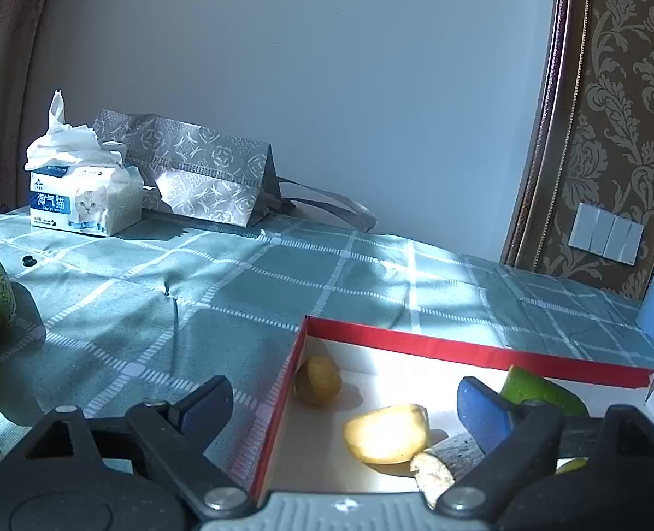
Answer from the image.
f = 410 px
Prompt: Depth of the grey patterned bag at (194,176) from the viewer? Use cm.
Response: 53.1cm.

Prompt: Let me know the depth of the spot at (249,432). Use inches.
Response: I'd estimate 7.7in.

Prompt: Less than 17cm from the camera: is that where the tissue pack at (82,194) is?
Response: No

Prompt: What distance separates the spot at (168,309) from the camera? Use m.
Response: That's 0.306m.

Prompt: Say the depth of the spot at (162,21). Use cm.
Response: 76.2cm, roughly.

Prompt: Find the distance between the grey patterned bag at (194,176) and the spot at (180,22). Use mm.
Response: My estimate is 508mm.

